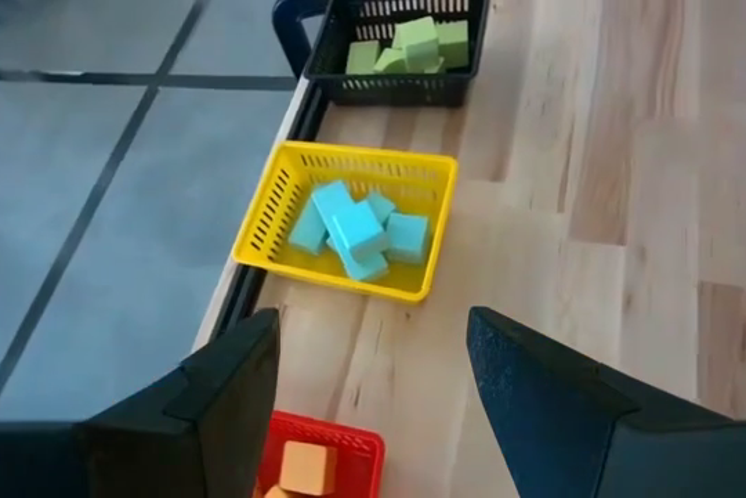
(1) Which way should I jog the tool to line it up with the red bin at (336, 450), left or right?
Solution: left
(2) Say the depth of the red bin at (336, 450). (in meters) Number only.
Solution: 0.314
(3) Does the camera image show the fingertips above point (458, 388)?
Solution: yes
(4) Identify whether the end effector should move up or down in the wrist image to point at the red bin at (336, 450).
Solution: down
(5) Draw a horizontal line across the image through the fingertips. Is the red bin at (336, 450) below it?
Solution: yes
